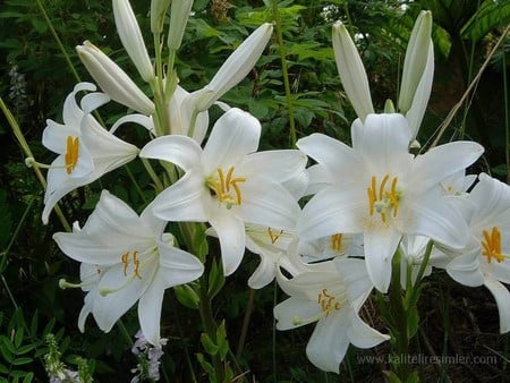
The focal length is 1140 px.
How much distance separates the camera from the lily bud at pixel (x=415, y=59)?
~64.2 cm
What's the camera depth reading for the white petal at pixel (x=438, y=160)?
~62.2 cm
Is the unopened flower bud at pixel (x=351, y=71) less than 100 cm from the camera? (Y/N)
Y
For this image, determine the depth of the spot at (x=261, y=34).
~65.7 cm
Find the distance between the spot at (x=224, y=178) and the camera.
~65.4 cm
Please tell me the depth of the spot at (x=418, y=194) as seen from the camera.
~62.8 cm
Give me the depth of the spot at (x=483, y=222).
~65.5 cm
